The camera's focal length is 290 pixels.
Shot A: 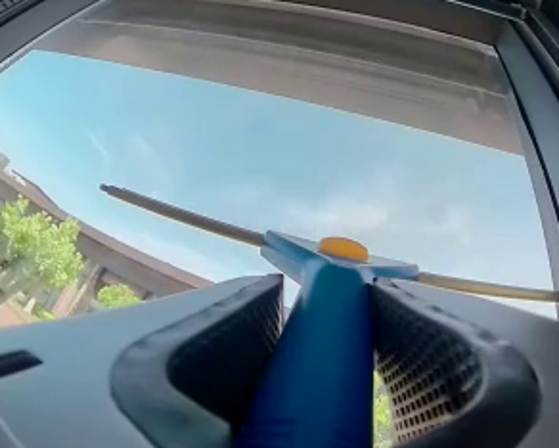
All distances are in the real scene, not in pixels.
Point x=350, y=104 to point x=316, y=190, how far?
154 mm.

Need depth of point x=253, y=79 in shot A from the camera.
432 mm.

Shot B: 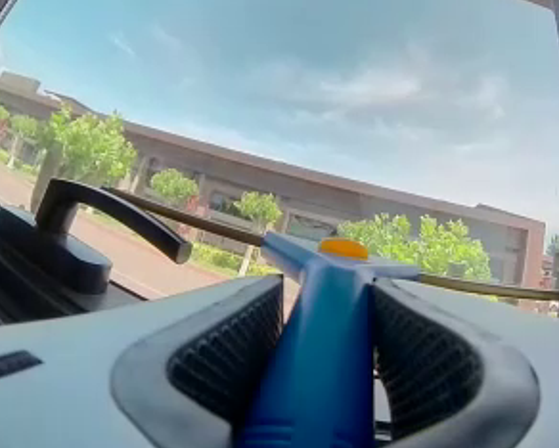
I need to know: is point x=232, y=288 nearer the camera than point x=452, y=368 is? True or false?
False.

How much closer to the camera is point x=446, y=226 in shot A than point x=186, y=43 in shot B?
99 mm.

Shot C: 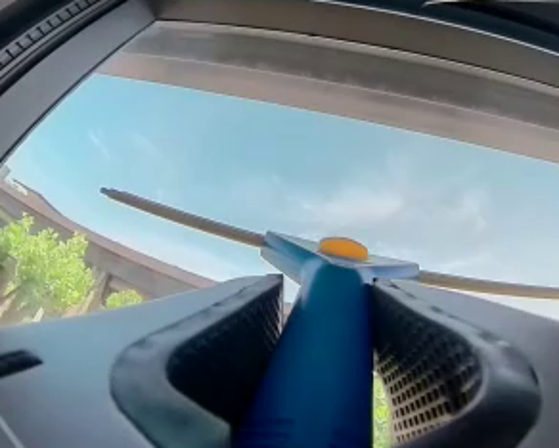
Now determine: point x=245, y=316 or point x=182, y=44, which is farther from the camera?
Point x=182, y=44.

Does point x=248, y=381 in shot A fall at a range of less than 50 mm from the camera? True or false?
False.

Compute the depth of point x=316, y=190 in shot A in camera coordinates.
340 mm.

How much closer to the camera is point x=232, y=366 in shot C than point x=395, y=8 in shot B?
221 mm.

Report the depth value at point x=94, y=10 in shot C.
269 mm.

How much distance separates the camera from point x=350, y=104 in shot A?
386 mm.

